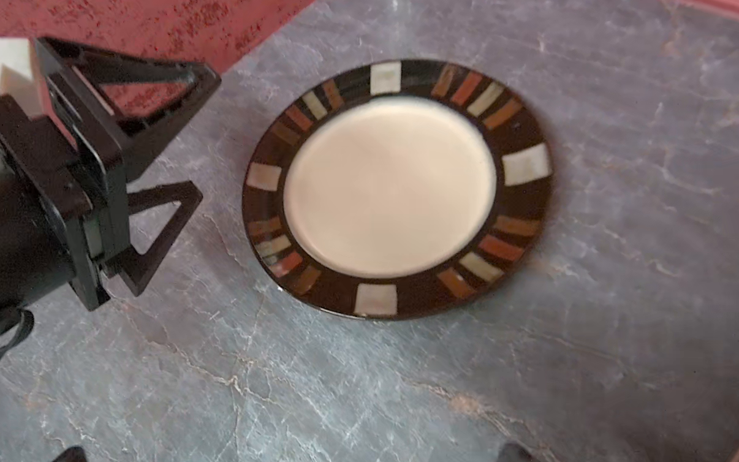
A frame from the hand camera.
Input: Is it the case that pixel (540,386) lies farther from the camera than the flat plate at pixel (394,185)? Answer yes or no.
Output: no
Input: Estimate how far from the lens pixel (63,325) is. Round it. Don't use digits.
Output: twelve inches
Input: closer one? pixel (258,200) / pixel (288,454)
Output: pixel (288,454)
Input: Say whether pixel (233,95) is located less than 33 inches from the camera that shot this. Answer yes or no.
Output: yes
Input: Which one is more in the foreground, pixel (576,401) or pixel (217,241)?
Output: pixel (576,401)
Input: how far away is the flat plate at pixel (394,185) from pixel (217,241)
Round it. Don't use digits.
Output: six inches
Input: Calculate the distance from pixel (576,401) to pixel (288,454). Round it. Don't use digits.
Output: seven inches
Input: Using depth, how far is pixel (540,386) from pixel (258,200)? Round it. Don't use digits.
Output: nine inches
